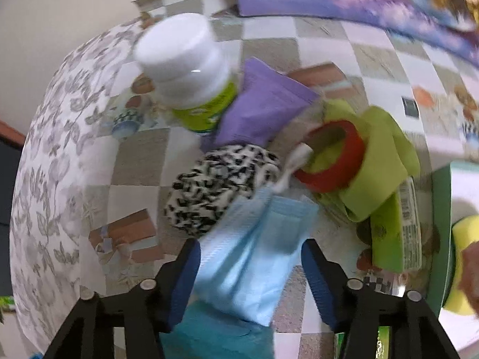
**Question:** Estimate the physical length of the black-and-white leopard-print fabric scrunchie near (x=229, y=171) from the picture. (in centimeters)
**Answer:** Approx. 8.7 centimeters.

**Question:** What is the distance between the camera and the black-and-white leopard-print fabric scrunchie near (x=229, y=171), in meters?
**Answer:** Approx. 0.139 meters.

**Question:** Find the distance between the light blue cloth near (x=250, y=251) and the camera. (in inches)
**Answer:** Approx. 5.1 inches.

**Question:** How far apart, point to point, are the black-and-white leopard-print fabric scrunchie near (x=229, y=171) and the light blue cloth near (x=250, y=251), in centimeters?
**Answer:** Approx. 5.3 centimeters.

